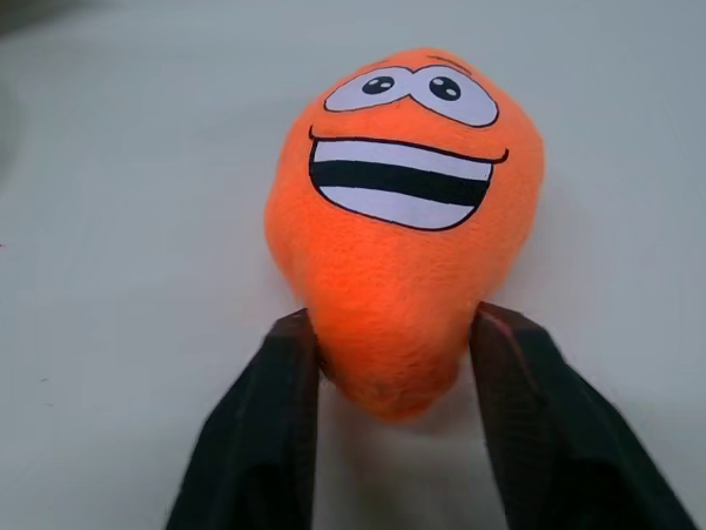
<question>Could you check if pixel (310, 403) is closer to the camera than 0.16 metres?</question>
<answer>Yes.</answer>
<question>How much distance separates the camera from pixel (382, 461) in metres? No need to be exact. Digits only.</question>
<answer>0.09</answer>
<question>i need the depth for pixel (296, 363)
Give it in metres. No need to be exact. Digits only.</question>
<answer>0.07</answer>
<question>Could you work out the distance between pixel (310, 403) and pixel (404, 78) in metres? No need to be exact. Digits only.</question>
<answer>0.08</answer>
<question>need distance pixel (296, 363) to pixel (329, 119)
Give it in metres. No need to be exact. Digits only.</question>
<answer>0.06</answer>
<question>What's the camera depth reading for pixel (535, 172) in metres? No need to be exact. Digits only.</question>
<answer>0.11</answer>
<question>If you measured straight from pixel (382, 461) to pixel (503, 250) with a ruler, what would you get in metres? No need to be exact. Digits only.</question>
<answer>0.05</answer>
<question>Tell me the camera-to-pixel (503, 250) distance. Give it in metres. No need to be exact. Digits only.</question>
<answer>0.10</answer>
